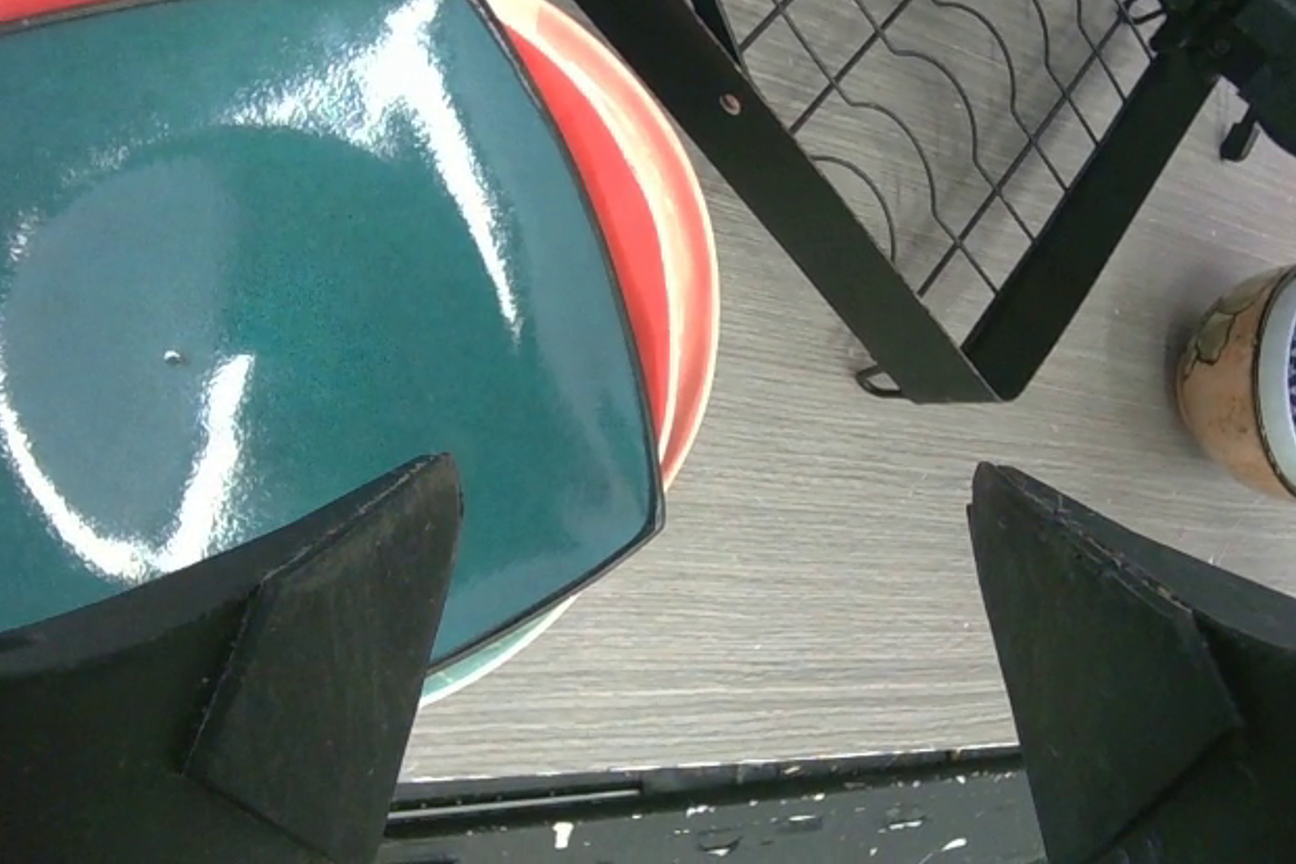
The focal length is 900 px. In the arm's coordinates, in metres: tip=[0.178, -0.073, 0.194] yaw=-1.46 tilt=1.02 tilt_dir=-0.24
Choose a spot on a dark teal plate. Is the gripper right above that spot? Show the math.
Dark teal plate: at (228, 268)
Where the gripper would land: (508, 453)
Gap right in the picture: about -0.069 m
Gap up in the picture: about 0.048 m
Picture right, in the arm's axes = (cos(yaw), sin(yaw)) = (cos(-1.46), sin(-1.46)) = (0.111, -0.994)
Picture up, in the arm's axes = (-sin(yaw), cos(yaw)) = (0.994, 0.111)
Move = gap right * picture right + gap up * picture up = -0.069 * (0.111, -0.994) + 0.048 * (0.994, 0.111) = (0.040, 0.074) m
Goal = tip + move = (0.178, -0.073) + (0.040, 0.074) = (0.218, 0.001) m
Length of the move = sqrt(0.040^2 + 0.074^2) = 0.084 m
Lined up (within 0.02 m)? 0.084 >= 0.02, so no
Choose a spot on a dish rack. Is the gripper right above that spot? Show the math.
Dish rack: at (885, 40)
Where the gripper would land: (508, 453)
Gap right in the picture: about 0.172 m
Gap up in the picture: about 0.170 m
Picture right, in the arm's axes = (cos(yaw), sin(yaw)) = (cos(-1.46), sin(-1.46)) = (0.111, -0.994)
Picture up, in the arm's axes = (-sin(yaw), cos(yaw)) = (0.994, 0.111)
Move = gap right * picture right + gap up * picture up = 0.172 * (0.111, -0.994) + 0.170 * (0.994, 0.111) = (0.188, -0.152) m
Goal = tip + move = (0.178, -0.073) + (0.188, -0.152) = (0.366, -0.225) m
Length of the move = sqrt(0.188^2 + (-0.152)^2) = 0.242 m
Lined up (within 0.02 m)? 0.242 >= 0.02, so no
